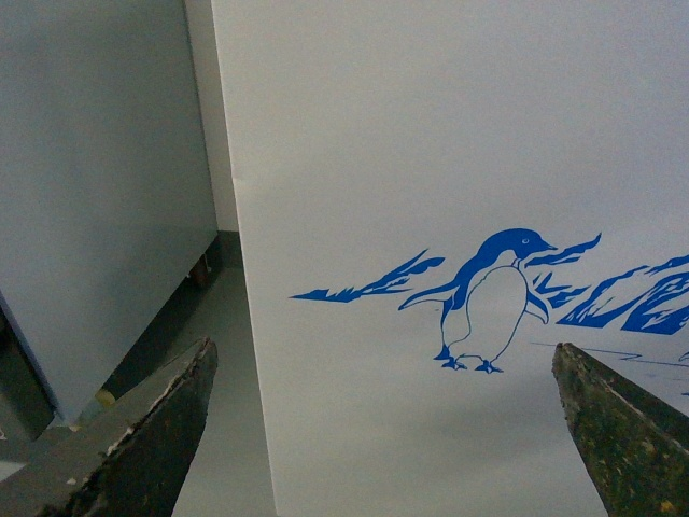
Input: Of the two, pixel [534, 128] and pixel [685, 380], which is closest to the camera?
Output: pixel [534, 128]
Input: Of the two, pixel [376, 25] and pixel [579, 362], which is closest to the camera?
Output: pixel [579, 362]
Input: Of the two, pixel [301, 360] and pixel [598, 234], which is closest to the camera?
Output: pixel [598, 234]
